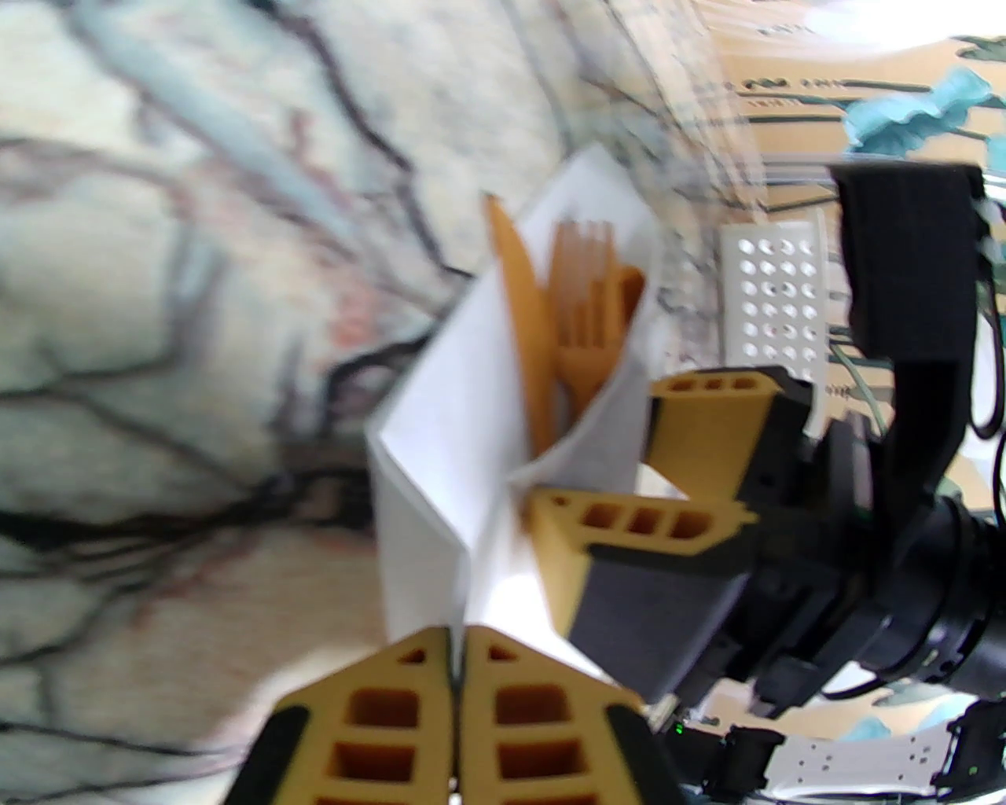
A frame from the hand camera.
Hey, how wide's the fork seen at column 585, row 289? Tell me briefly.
0.020 meters or so.
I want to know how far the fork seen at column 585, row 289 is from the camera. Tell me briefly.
I'd estimate 0.143 meters.
